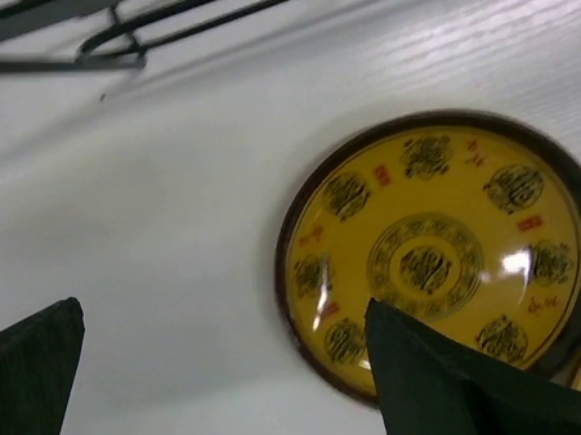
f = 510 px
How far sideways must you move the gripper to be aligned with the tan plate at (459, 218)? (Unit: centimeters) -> Right 10.9 centimeters.
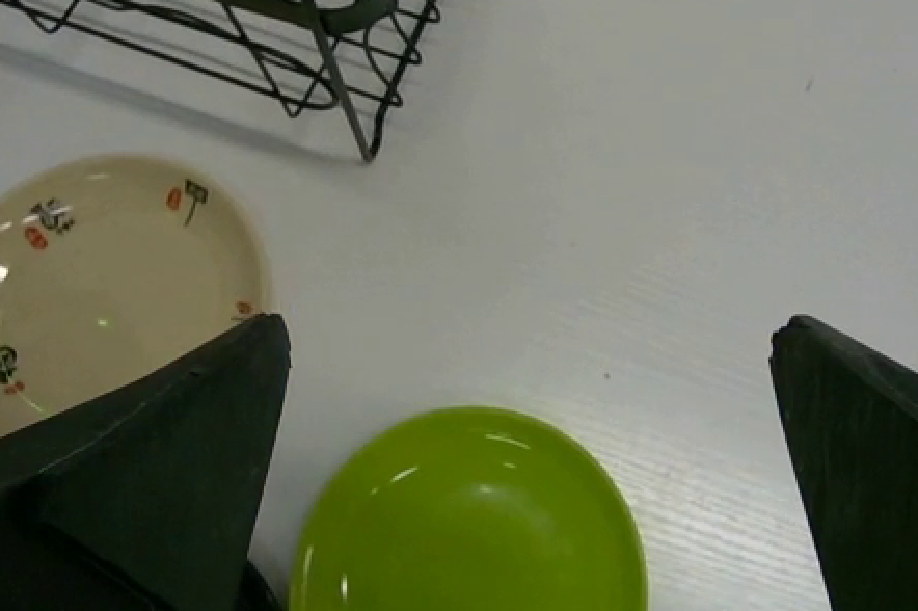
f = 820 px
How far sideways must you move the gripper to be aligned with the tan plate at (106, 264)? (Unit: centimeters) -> Left 20.7 centimeters.
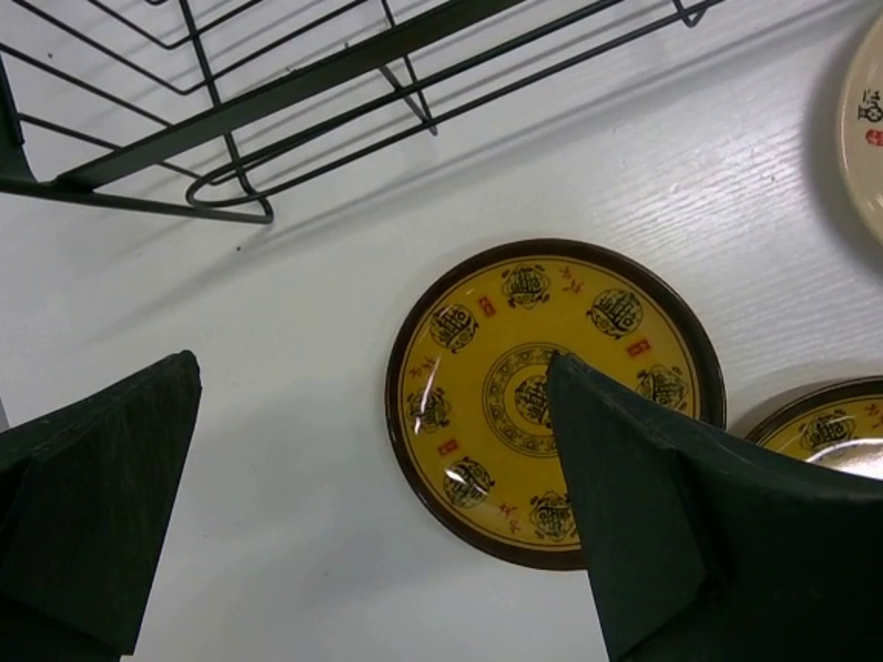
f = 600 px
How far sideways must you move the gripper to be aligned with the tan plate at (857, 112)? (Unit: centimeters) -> Right 20.0 centimeters.
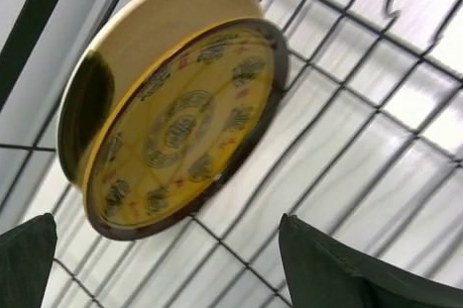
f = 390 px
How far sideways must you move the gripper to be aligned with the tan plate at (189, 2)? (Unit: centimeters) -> Right 1.1 centimeters.
